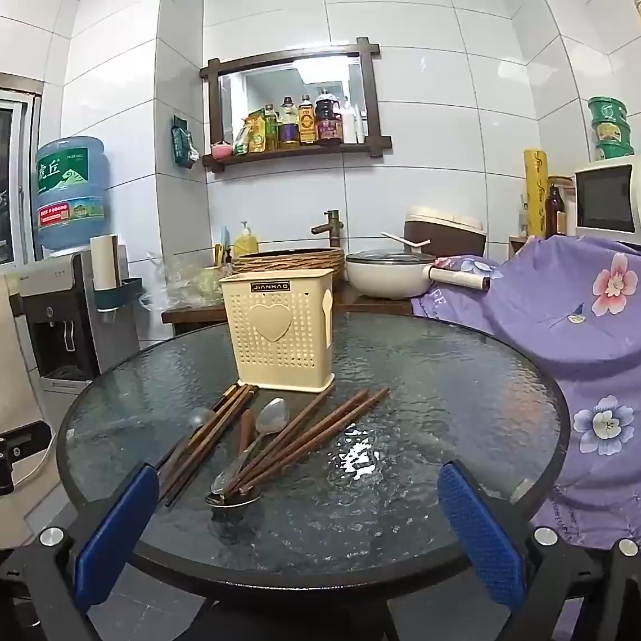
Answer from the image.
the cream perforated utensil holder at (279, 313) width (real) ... 0.14 meters
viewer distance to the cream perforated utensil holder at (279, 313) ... 0.43 meters
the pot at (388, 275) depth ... 0.92 meters
